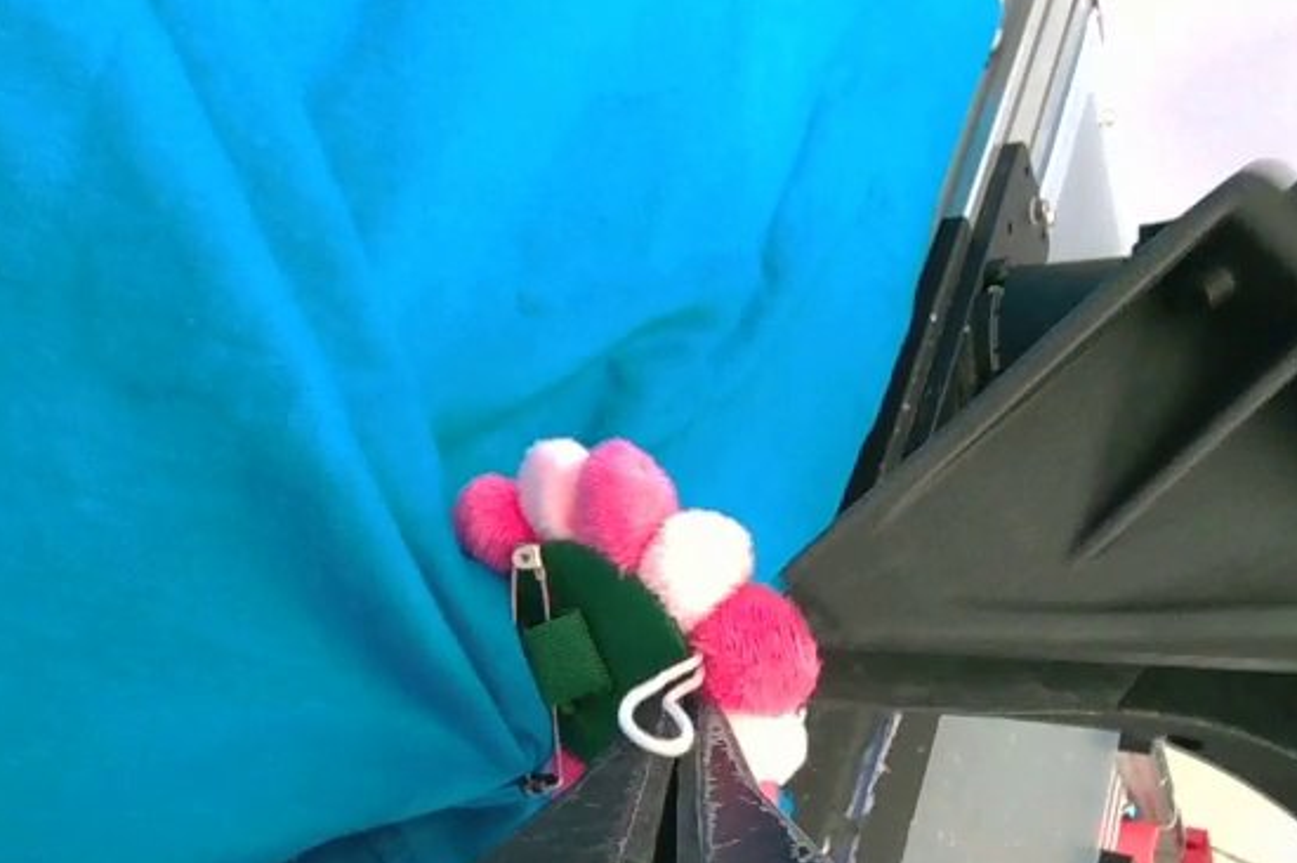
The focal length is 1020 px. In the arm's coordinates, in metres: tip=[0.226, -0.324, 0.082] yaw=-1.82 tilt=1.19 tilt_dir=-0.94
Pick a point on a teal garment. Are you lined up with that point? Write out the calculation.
Teal garment: at (203, 248)
Spot straight below the gripper: (498, 691)
Error right in the image ≈ -0.037 m
Error up in the image ≈ 0.067 m
Image right, in the arm's axes = (cos(yaw), sin(yaw)) = (cos(-1.82), sin(-1.82)) = (-0.247, -0.969)
Image up, in the arm's axes = (-sin(yaw), cos(yaw)) = (0.969, -0.247)
Move = error right × image right + error up × image up = -0.037 × (-0.247, -0.969) + 0.067 × (0.969, -0.247) = (0.074, 0.019) m
New position = tip + move = (0.226, -0.324) + (0.074, 0.019) = (0.300, -0.305) m
Distance to move = √(0.074² + 0.019²) = 0.076 m
Lined up (within 0.02 m)? 0.076 ≥ 0.02, so no
